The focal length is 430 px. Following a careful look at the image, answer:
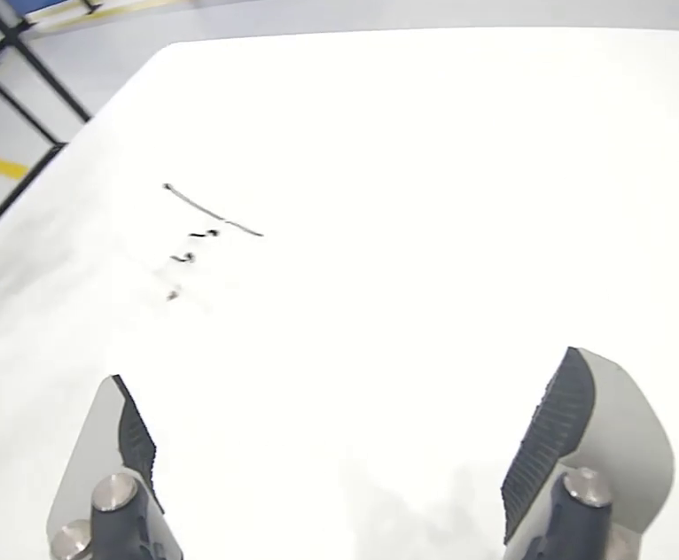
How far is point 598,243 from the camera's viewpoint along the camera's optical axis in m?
0.247

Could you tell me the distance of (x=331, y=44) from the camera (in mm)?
511

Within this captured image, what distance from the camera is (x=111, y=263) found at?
16.41 inches

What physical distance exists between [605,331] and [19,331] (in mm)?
487

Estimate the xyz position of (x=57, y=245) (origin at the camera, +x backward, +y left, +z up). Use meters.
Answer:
(-0.471, 0.307, 0.034)

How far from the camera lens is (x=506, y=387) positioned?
8.56 inches

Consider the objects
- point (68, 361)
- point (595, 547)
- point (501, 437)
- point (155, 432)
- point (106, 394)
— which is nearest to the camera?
point (595, 547)

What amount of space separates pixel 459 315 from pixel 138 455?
0.649 feet

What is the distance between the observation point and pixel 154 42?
8.560 feet

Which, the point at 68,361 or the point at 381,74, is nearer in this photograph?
the point at 68,361

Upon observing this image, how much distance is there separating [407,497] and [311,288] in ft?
0.513

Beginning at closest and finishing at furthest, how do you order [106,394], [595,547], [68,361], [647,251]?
[595,547], [106,394], [647,251], [68,361]

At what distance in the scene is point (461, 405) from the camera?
0.725 feet

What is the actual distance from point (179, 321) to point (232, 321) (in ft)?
0.168

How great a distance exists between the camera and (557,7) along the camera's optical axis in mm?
1429

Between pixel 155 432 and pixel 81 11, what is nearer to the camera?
pixel 155 432

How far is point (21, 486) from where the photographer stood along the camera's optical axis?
0.303 m

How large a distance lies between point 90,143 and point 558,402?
0.656 m

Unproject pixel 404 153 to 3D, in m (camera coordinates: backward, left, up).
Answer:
(-0.356, -0.051, 0.097)

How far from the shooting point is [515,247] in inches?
10.48

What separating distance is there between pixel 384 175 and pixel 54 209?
1.337 ft

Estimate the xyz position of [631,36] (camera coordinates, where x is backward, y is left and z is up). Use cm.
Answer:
(-34.0, -23.1, 19.3)
